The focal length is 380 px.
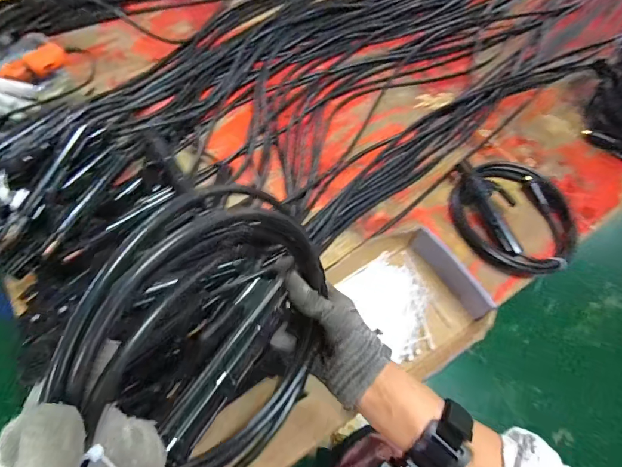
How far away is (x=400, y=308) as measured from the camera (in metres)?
0.60

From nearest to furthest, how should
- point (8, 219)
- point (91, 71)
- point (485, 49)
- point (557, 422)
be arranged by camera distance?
1. point (8, 219)
2. point (91, 71)
3. point (485, 49)
4. point (557, 422)

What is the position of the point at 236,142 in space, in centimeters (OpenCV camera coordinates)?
(-14.9, -18.3, 76.9)

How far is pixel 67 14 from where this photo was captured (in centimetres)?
86.0

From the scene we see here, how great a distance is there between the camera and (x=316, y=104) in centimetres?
82.3

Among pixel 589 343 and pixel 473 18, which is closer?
pixel 473 18

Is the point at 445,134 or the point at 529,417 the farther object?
the point at 529,417

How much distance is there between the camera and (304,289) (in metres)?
0.32

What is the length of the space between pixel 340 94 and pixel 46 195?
59.1 cm

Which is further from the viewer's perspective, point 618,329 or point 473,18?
point 618,329

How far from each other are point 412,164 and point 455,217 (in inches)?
5.18

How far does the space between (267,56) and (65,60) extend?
0.40m

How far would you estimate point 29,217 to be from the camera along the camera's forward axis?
531 millimetres

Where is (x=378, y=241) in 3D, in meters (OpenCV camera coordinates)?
(0.111, 0.013, 0.625)

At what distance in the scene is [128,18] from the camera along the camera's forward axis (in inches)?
36.30

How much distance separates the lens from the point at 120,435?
0.694 ft

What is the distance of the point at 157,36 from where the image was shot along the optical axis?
932 mm

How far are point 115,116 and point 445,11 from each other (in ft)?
2.79

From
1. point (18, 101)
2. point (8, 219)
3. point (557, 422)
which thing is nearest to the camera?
point (8, 219)

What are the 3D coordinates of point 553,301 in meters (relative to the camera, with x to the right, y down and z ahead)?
(0.932, 0.261, 1.473)

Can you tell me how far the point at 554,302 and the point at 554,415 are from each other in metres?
0.43

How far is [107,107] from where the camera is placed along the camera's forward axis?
67.1cm

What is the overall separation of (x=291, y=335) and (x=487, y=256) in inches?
17.66
